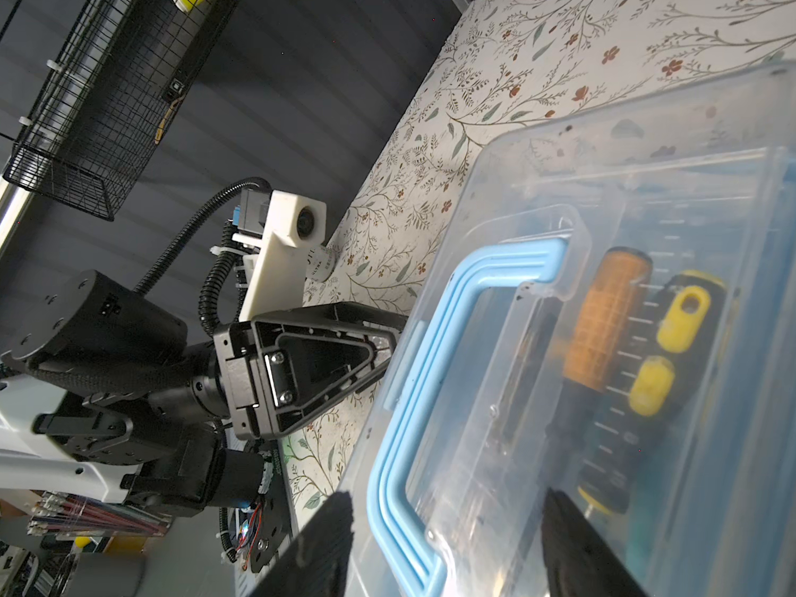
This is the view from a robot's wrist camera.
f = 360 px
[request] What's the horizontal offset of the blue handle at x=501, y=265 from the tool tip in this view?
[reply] 2.1 centimetres right
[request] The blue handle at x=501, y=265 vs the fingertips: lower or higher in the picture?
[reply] higher
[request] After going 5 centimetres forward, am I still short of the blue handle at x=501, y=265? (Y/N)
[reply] Y
